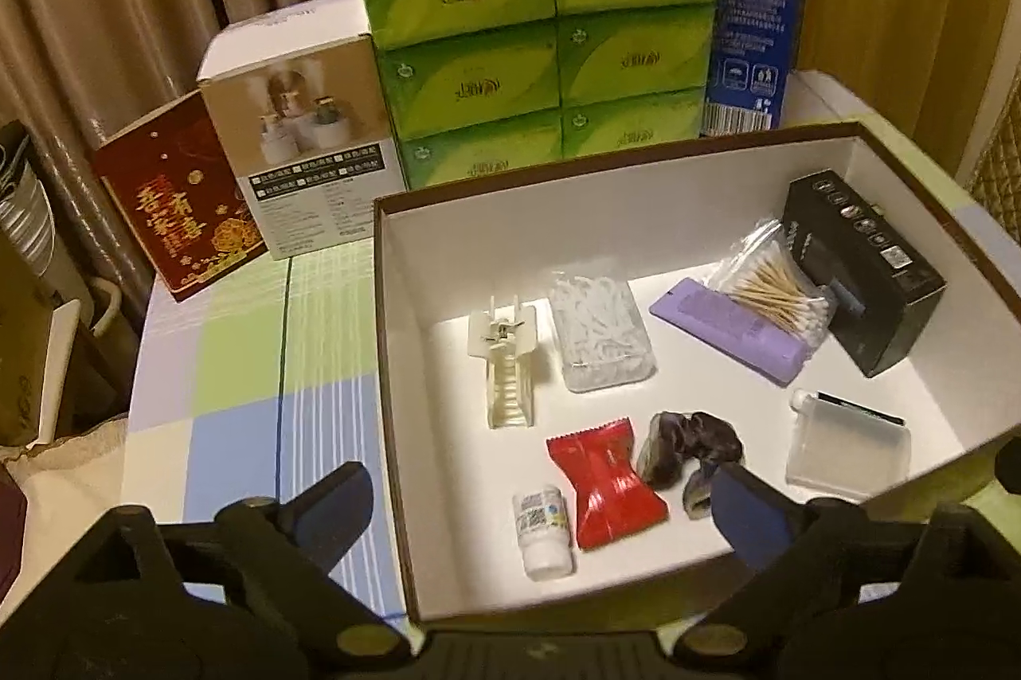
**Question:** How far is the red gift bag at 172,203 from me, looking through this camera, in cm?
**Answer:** About 39.5 centimeters.

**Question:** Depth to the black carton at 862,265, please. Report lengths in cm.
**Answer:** About 33.7 centimeters.

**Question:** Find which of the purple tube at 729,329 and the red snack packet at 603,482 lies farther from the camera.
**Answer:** The purple tube.

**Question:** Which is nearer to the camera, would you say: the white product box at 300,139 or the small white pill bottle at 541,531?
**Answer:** The small white pill bottle.

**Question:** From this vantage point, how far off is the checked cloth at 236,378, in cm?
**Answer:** About 40.5 centimeters.

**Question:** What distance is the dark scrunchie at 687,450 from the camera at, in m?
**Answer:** About 0.320 meters.

